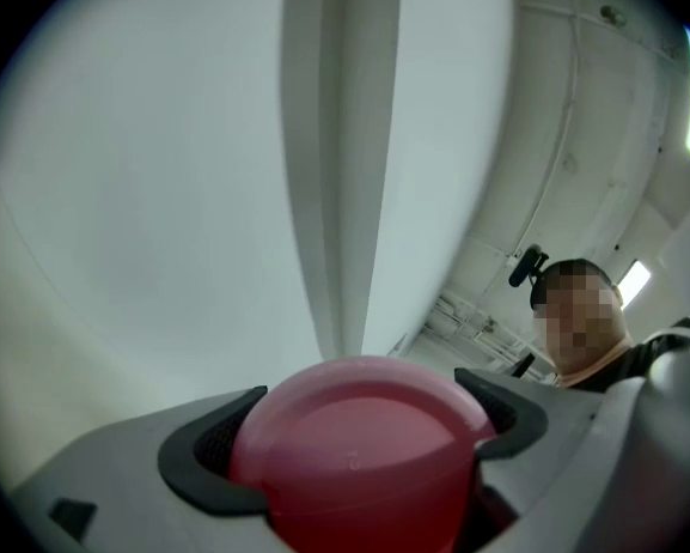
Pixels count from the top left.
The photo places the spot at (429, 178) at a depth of 51 centimeters.
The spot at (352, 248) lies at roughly 59 centimeters from the camera.
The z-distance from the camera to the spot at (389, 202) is 44 centimeters.
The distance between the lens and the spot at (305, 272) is 61 centimeters.
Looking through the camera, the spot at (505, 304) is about 170 centimeters away.
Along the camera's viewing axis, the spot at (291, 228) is 48 centimeters out.
